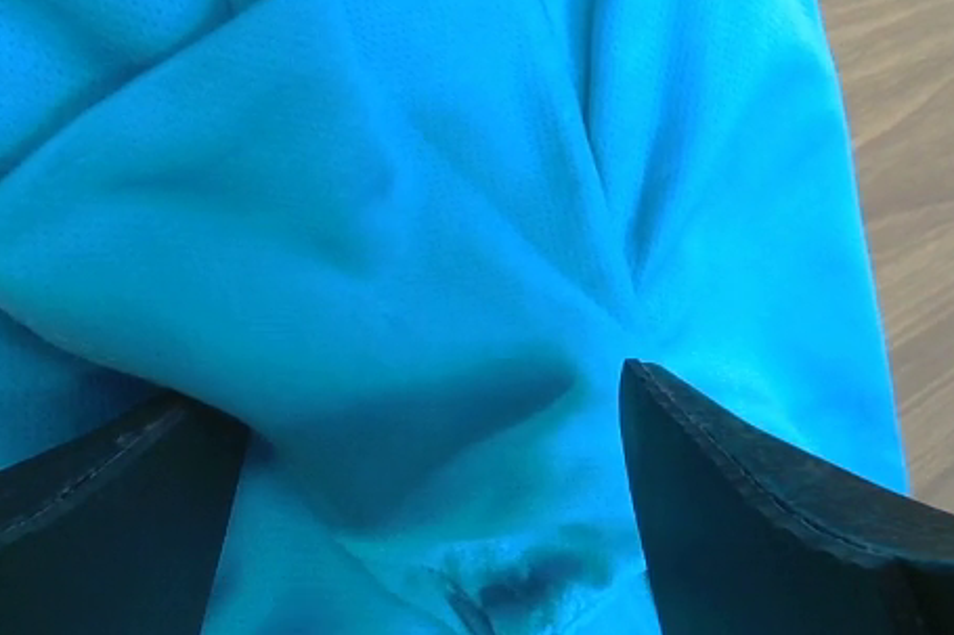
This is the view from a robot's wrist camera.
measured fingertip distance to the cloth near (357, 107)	5 centimeters
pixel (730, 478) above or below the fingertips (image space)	below
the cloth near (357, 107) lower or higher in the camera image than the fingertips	higher
